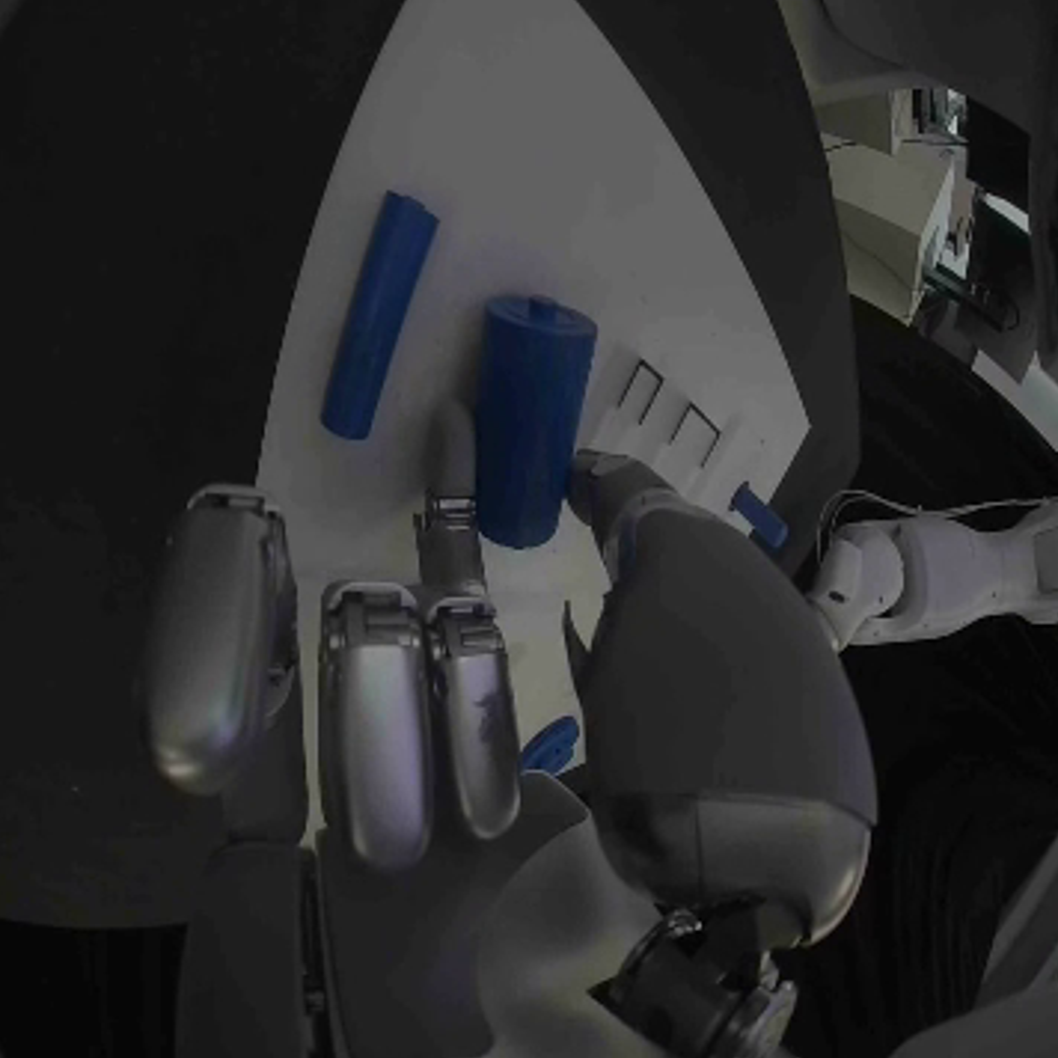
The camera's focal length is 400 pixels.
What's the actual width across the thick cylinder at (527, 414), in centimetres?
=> Best guess: 3.0 centimetres.
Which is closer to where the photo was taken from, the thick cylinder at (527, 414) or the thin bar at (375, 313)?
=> I'd say the thin bar.
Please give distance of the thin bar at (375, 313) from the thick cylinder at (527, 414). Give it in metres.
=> Somewhere around 0.045 metres.
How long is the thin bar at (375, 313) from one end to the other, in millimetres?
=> It's 50 millimetres long.
